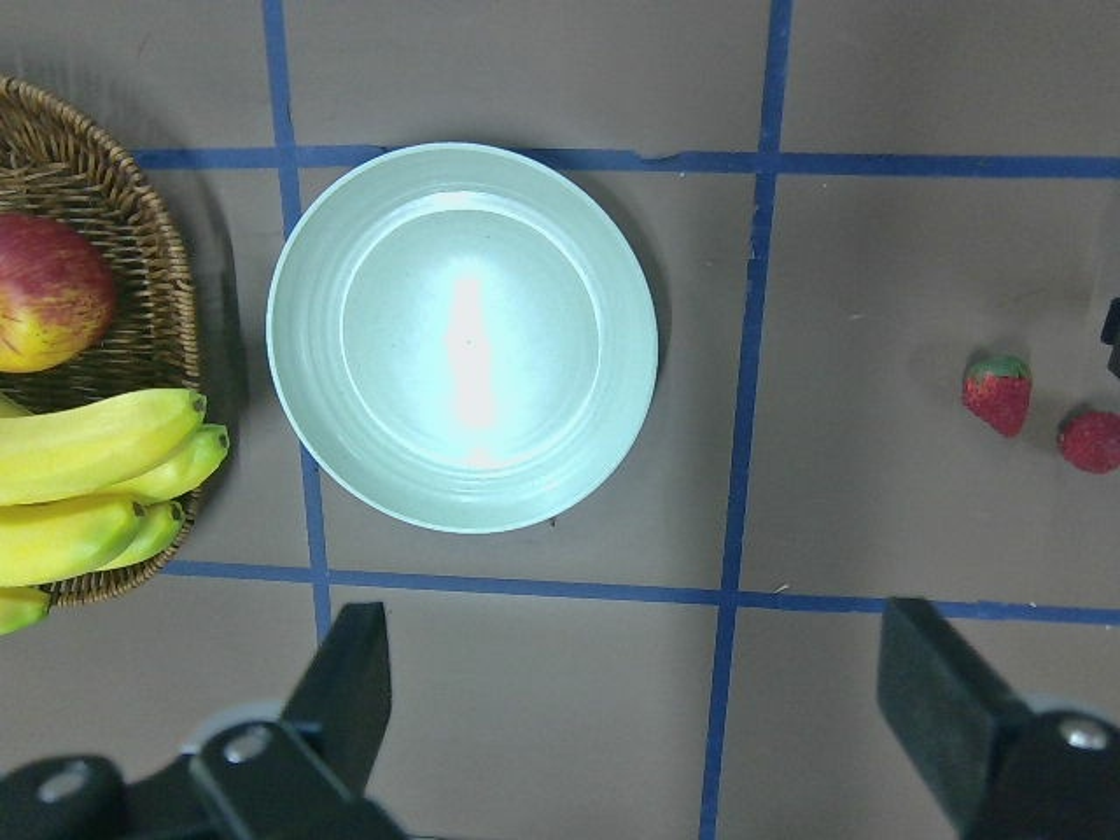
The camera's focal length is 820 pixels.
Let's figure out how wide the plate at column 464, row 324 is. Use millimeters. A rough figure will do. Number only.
195
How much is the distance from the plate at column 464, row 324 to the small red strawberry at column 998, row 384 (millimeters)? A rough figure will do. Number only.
264
